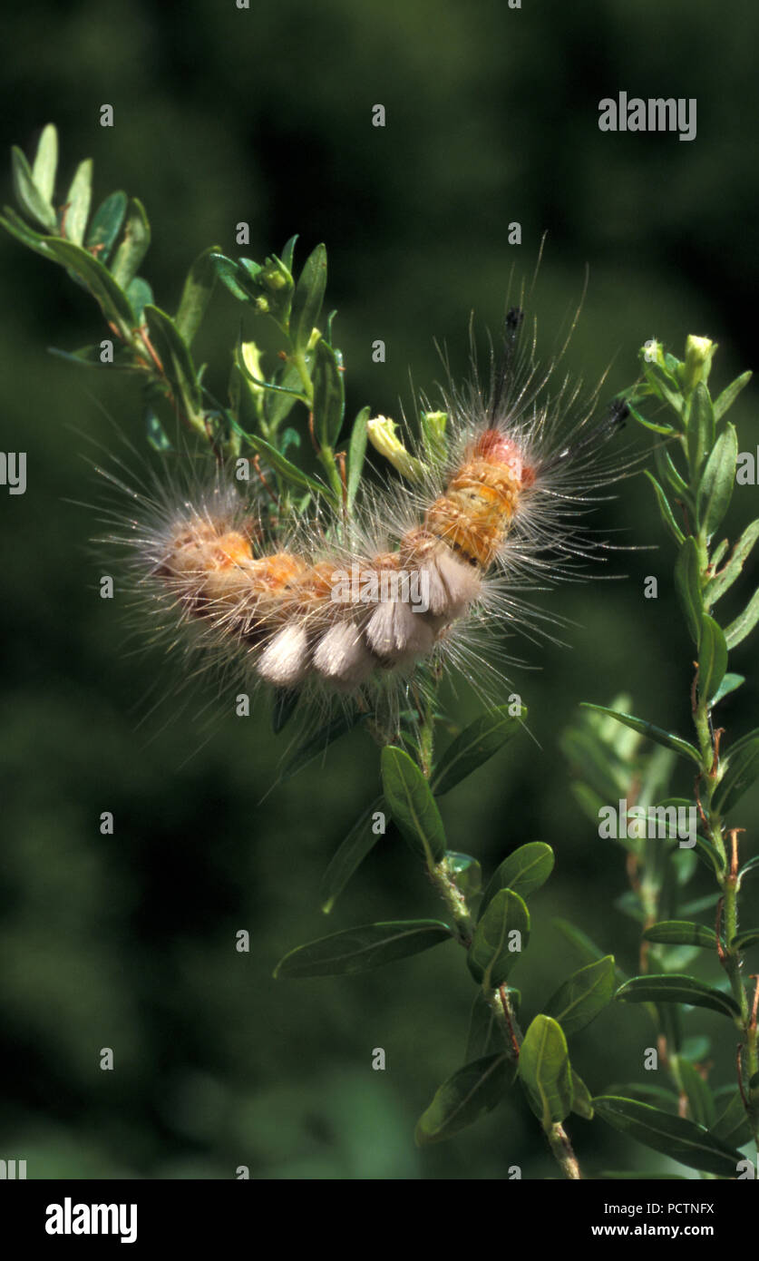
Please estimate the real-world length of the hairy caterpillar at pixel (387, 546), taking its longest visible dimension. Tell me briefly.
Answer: I'd guess 0.034 m.
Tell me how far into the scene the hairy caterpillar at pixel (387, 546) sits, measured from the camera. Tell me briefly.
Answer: The depth is 0.124 m.
